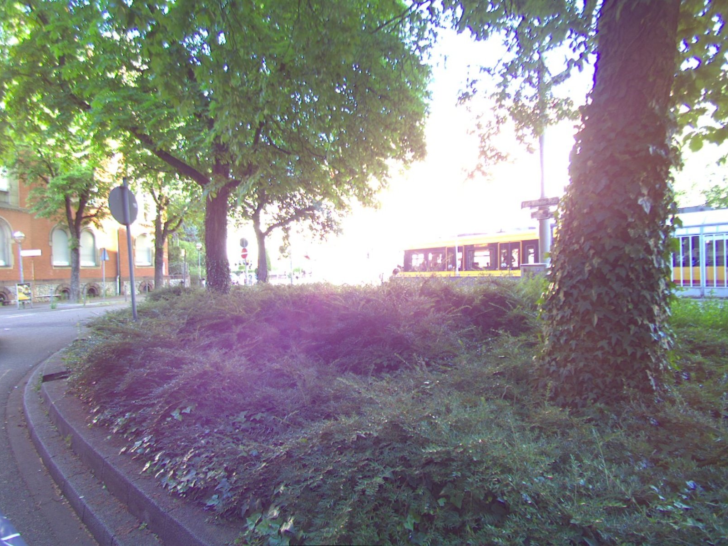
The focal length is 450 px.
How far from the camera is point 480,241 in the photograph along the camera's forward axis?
27630 mm

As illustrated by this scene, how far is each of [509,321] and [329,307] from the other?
238cm

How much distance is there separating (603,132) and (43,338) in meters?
12.9

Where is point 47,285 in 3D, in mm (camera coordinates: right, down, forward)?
(-19083, 701, 26123)

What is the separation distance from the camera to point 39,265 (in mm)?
25772

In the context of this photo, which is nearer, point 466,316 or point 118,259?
point 466,316

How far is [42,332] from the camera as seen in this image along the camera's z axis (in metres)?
12.4

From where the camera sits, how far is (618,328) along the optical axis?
10.7 feet

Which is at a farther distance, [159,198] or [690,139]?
[159,198]

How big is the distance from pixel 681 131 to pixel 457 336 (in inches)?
110

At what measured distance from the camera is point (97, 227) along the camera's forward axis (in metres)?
26.1

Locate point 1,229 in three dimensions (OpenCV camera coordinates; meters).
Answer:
(-19.77, -2.33, 23.48)

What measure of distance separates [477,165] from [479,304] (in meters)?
3.66

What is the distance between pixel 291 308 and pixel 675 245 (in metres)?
3.93

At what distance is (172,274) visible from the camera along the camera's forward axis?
41799 mm

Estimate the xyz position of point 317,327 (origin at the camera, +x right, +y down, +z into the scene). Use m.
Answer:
(-0.56, 0.63, 5.36)

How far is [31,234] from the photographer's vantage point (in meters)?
25.3

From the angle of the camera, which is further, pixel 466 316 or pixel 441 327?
pixel 466 316

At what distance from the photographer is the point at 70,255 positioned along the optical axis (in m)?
28.0

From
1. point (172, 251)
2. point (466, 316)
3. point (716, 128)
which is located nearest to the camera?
point (716, 128)

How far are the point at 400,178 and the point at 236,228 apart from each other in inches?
537

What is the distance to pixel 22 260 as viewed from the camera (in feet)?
80.4

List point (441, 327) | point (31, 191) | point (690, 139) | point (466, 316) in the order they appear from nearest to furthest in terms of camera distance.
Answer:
point (690, 139)
point (441, 327)
point (466, 316)
point (31, 191)
